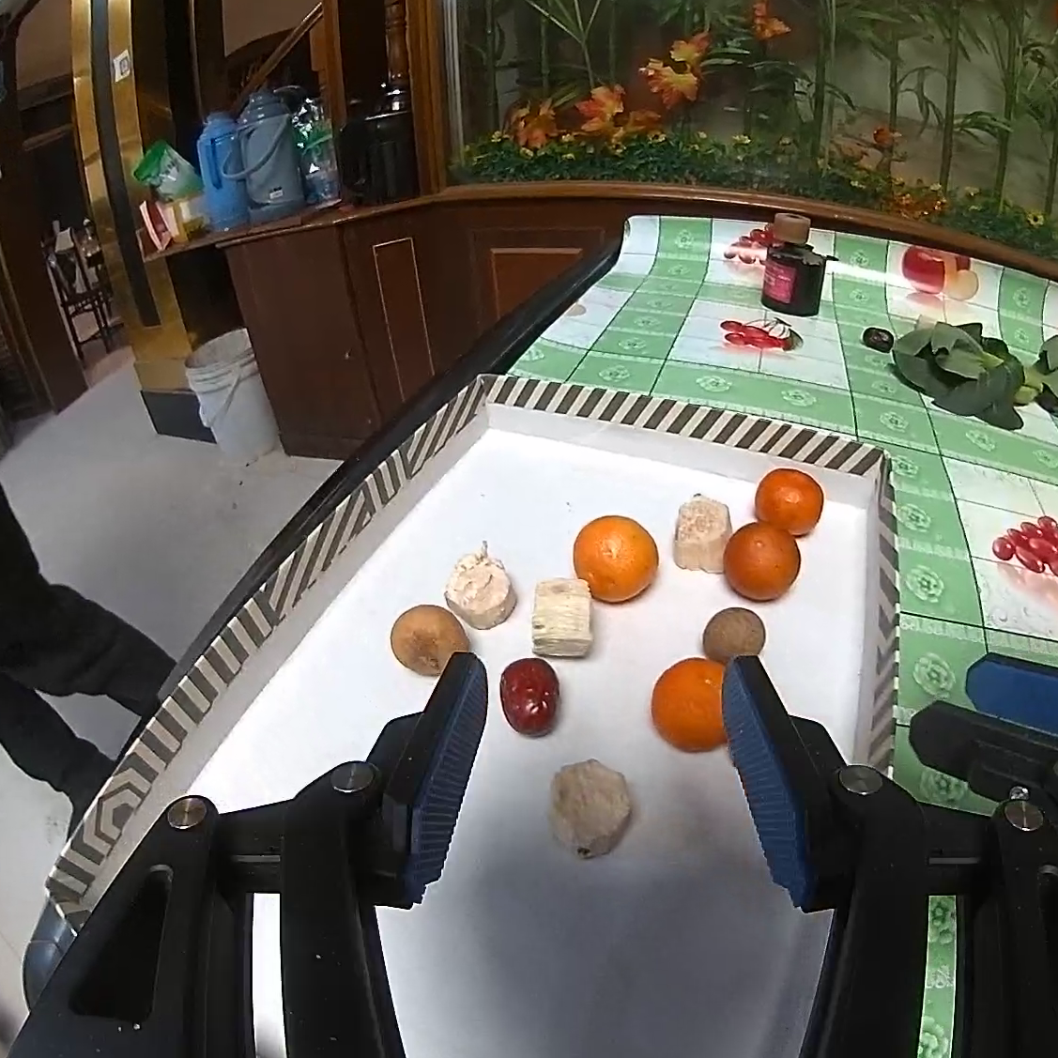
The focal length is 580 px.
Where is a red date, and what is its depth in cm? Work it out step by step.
Location: (530, 696)
Opposite edges: (529, 658), (529, 737)
Span in pixels = 737 - 658 = 79 px
Real span ≈ 2.7 cm
Depth = focal length · real span / span in pixels = 580 · 2.7 / 79 = 19.8 cm
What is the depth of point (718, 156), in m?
1.09
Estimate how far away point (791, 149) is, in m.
1.05
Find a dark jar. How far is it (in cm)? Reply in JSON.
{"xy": [790, 271], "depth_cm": 46.3}
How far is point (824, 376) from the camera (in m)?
0.39
